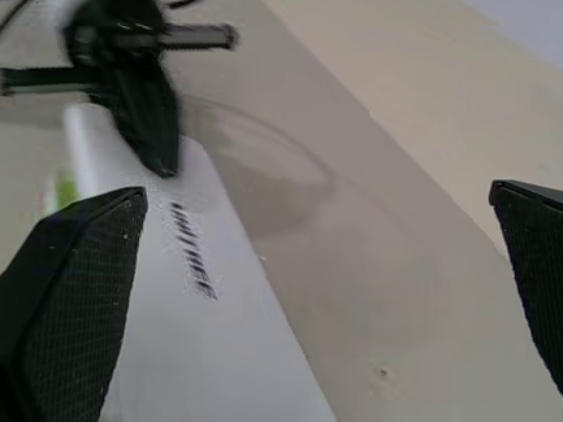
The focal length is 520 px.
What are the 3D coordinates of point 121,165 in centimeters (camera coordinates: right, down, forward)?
(-7.3, -2.1, 23.4)

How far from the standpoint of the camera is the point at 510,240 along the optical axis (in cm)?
9.6

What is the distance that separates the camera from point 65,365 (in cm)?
6.8

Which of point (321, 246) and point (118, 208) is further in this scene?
point (321, 246)

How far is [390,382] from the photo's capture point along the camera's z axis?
0.779ft

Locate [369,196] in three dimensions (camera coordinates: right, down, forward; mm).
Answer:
(59, -10, 344)

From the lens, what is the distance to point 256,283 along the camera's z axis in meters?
0.22

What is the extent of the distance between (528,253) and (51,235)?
3.03 inches

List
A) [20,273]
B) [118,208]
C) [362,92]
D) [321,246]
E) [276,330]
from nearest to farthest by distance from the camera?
[20,273] → [118,208] → [276,330] → [321,246] → [362,92]

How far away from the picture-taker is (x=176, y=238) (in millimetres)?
222

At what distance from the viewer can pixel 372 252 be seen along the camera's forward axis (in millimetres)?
303

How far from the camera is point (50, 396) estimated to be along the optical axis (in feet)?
0.21

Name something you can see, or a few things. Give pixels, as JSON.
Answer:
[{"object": "case", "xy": [221, 353]}]

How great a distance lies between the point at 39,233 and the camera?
2.92 inches

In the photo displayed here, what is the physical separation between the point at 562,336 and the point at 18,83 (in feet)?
0.80

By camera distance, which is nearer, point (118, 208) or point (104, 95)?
point (118, 208)

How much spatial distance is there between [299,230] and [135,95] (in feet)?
0.40

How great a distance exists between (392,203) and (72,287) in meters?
0.29
